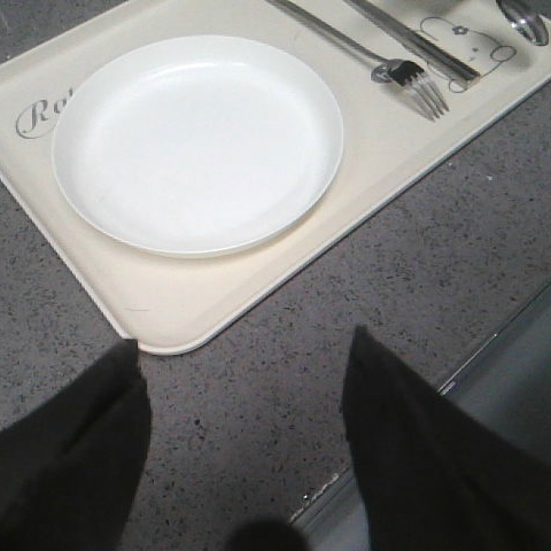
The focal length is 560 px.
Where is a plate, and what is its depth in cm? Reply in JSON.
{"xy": [198, 146], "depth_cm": 37.3}
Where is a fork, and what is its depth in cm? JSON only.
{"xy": [406, 74], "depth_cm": 39.2}
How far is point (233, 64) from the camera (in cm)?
41.0
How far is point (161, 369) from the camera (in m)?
0.295
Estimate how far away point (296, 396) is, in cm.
28.3
